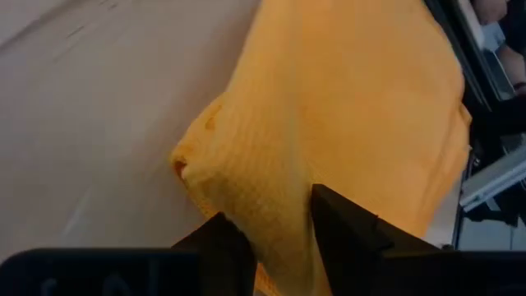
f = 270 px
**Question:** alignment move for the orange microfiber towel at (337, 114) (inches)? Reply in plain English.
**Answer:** Shift it 1.2 inches to the right and 0.9 inches up.

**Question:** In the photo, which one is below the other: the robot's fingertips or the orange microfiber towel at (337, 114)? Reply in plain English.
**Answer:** The robot's fingertips appear below the orange microfiber towel at (337, 114) in the photo.

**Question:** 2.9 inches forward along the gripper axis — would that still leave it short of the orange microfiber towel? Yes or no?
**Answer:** No.

